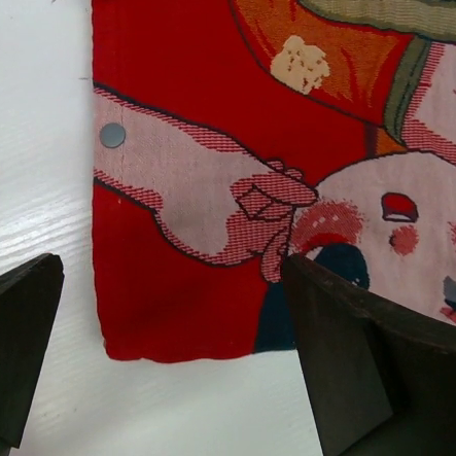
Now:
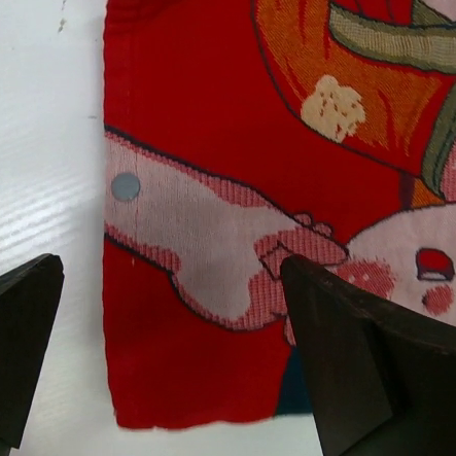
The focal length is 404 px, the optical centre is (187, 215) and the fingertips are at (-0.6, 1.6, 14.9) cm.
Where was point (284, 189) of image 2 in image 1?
[257, 136]
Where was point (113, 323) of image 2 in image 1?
[102, 258]
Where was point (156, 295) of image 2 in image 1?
[141, 233]
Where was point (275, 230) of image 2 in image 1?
[249, 174]
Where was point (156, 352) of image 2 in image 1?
[142, 287]
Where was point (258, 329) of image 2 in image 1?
[236, 265]
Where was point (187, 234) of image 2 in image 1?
[169, 176]
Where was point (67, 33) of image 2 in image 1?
[60, 3]
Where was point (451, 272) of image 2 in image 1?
[415, 214]
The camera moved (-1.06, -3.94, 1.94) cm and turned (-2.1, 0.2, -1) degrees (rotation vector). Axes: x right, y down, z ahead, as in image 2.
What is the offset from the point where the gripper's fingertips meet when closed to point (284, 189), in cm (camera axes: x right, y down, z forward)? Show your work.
In image 1: (257, 136)
Lens distortion: small
With the camera's turn undone = (257, 136) rotated by (2.1, -0.2, 1) degrees = (258, 122)
Parallax in y = 122 - 189 = -67 px
Pixels from centre = 122 - 215 = -93 px
Depth = (focal length * move down - pixels from centre * move ahead) / parallax = (404 * (-3.94) - (-93) * 1.94) / (-67) = (-1591.76 - (-180.42)) / (-67) = -1411.34 / (-67) = 21.1 cm
Right of the camera = (x - centre x) * depth / focal length = (284 - 187) * 21.1 / 404 = 5.1 cm
Down from the camera = (y - centre y) * depth / focal length = (189 - 215) * 21.1 / 404 = -1.4 cm
From the fingertips = (right, down, depth) - fingertips = (5.1, -1.4, 21.1) - (-0.6, 1.6, 14.9) = (5.7, -3.0, 6.2) cm
Would the fingertips close on that exact spot? no
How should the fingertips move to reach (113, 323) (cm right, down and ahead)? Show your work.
In image 1: (102, 258)
Lens distortion: small
With the camera's turn undone = (102, 258) rotated by (2.1, -0.2, 1) degrees = (100, 242)
Parallax in y = 242 - 323 = -81 px
Pixels from centre = 242 - 215 = 27 px
Depth = (focal length * move down - pixels from centre * move ahead) / parallax = (404 * (-3.94) - 27 * 1.94) / (-81) = (-1591.76 - 52.38) / (-81) = -1644.14 / (-81) = 20.3 cm
Right of the camera = (x - centre x) * depth / focal length = (113 - 187) * 20.3 / 404 = -3.7 cm
Down from the camera = (y - centre y) * depth / focal length = (323 - 215) * 20.3 / 404 = 5.4 cm
From the fingertips = (right, down, depth) - fingertips = (-3.7, 5.4, 20.3) - (-0.6, 1.6, 14.9) = (-3.1, 3.8, 5.4) cm
Would the fingertips close on that exact spot? no
